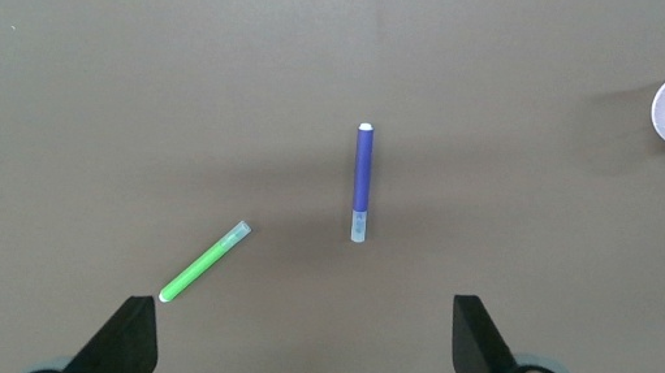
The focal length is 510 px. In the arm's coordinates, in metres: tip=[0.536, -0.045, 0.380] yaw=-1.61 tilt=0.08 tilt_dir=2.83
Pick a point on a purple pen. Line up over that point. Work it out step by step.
Purple pen: at (362, 182)
Going straight down, the gripper lands at: (335, 116)
Offset right in the image ~ 0.029 m
Offset up in the image ~ -0.070 m
Image right, in the arm's axes = (cos(yaw), sin(yaw)) = (cos(-1.61), sin(-1.61)) = (-0.039, -0.999)
Image up, in the arm's axes = (-sin(yaw), cos(yaw)) = (0.999, -0.039)
Move = offset right * image right + offset up * image up = 0.029 * (-0.039, -0.999) + (-0.070) * (0.999, -0.039) = (-0.071, -0.026) m
New position = tip + move = (0.536, -0.045) + (-0.071, -0.026) = (0.465, -0.071) m
Length of the move = sqrt((-0.071)**2 + (-0.026)**2) = 0.076 m
Lined up already (within 0.02 m)? 0.076 >= 0.02, so no
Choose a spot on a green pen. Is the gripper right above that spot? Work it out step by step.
Green pen: at (203, 263)
Going straight down, the gripper lands at: (335, 116)
Offset right in the image ~ -0.150 m
Offset up in the image ~ -0.161 m
Image right, in the arm's axes = (cos(yaw), sin(yaw)) = (cos(-1.61), sin(-1.61)) = (-0.039, -0.999)
Image up, in the arm's axes = (-sin(yaw), cos(yaw)) = (0.999, -0.039)
Move = offset right * image right + offset up * image up = -0.150 * (-0.039, -0.999) + (-0.161) * (0.999, -0.039) = (-0.155, 0.156) m
New position = tip + move = (0.536, -0.045) + (-0.155, 0.156) = (0.381, 0.111) m
Length of the move = sqrt((-0.155)**2 + 0.156**2) = 0.220 m
Lined up (within 0.02 m)? 0.220 >= 0.02, so no
